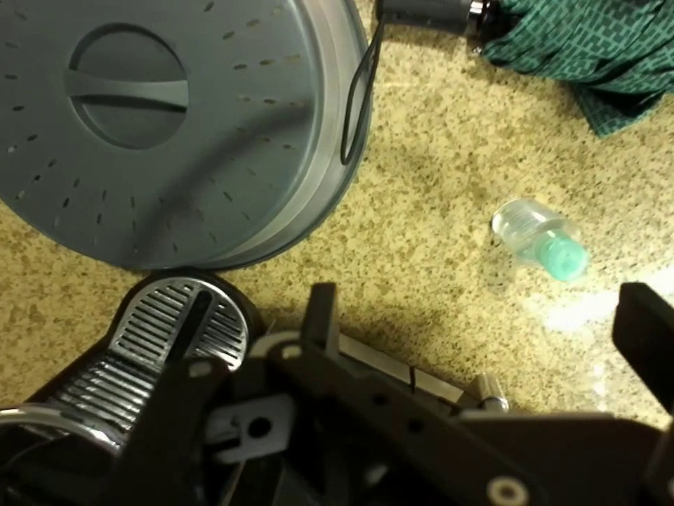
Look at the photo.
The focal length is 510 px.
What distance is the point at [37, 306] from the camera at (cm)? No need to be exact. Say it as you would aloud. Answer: Forty-three centimetres.
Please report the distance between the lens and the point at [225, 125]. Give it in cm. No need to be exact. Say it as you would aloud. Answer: Thirty centimetres.
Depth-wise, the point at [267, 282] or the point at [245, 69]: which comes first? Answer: The point at [245, 69].
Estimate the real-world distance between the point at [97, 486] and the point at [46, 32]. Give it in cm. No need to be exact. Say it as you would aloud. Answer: Twenty-four centimetres.
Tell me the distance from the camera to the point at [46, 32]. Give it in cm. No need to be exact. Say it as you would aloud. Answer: Twenty-nine centimetres.
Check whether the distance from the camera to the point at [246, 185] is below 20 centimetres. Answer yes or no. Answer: No.
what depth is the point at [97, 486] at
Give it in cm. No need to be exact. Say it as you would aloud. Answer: Twenty-five centimetres.
